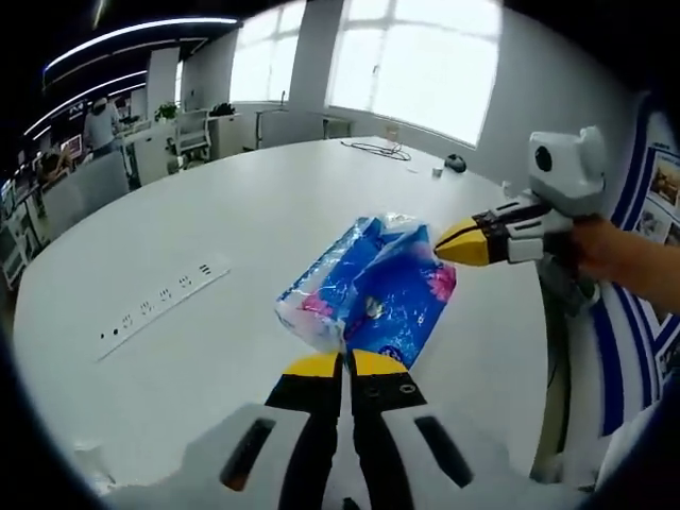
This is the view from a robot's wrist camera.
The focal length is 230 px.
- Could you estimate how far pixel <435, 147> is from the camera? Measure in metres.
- Pixel <435, 147> has a depth from the camera of 1.836m.
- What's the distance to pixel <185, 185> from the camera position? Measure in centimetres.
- The distance between the lens and pixel <185, 185> is 54.3cm.
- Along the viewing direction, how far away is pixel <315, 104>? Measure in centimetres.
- Pixel <315, 104> is at a depth of 228.0cm.
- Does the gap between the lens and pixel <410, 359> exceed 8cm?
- yes
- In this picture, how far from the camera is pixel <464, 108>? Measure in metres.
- From the viewpoint of this photo, pixel <464, 108> is 1.523m away.
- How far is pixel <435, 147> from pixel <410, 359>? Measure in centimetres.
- The real-world distance between pixel <435, 147> and pixel <410, 359> is approximately 217.3cm.
